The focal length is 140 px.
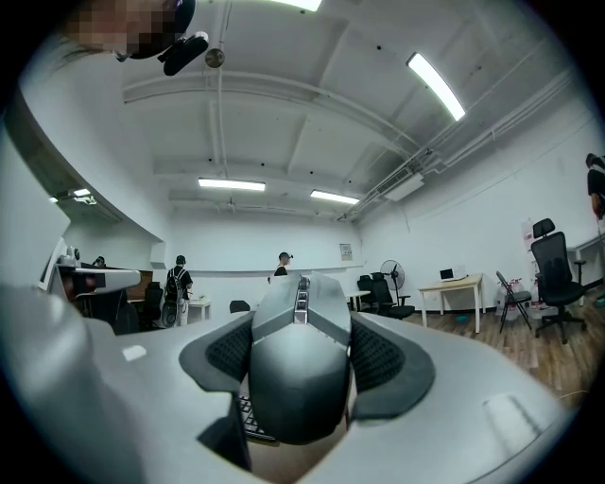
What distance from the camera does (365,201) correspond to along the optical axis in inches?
155.39

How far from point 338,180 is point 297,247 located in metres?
2.218

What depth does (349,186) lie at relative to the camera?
3.695 m

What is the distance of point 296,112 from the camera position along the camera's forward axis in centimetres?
172.4

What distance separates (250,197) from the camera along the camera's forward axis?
11.893ft

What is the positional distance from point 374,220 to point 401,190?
1660 mm

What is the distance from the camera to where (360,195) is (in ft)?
12.443

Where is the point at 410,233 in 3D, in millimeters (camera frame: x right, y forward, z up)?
(2936, 3307, 246)

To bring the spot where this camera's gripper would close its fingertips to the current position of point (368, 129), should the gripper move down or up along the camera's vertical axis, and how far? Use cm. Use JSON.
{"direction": "up", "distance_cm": 201.3}

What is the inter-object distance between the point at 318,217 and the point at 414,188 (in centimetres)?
295.4

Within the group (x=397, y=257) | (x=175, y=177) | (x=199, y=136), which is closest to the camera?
(x=199, y=136)

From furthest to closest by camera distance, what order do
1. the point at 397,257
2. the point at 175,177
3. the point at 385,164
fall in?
the point at 397,257
the point at 385,164
the point at 175,177

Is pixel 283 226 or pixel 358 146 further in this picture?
pixel 283 226

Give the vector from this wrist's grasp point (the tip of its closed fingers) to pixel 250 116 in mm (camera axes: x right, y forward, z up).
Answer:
(-844, 1713, 2114)

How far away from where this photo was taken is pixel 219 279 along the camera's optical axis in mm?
3313

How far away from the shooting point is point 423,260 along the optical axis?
2948 millimetres

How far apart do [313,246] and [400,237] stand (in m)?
2.599

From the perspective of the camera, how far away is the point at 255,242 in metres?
3.831

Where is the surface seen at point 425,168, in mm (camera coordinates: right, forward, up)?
(2632, 2265, 1561)

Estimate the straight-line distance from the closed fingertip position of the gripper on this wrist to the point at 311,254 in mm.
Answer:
4224

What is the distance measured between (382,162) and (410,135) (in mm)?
904

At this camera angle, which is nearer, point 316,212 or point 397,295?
point 397,295

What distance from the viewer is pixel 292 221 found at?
4.374 metres

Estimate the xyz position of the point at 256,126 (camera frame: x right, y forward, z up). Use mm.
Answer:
(-782, 2009, 2007)

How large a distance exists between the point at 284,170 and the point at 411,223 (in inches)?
140.12

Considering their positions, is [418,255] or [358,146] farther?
[418,255]

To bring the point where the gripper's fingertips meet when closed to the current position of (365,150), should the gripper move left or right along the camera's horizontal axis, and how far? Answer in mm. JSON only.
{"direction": "right", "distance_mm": 1387}
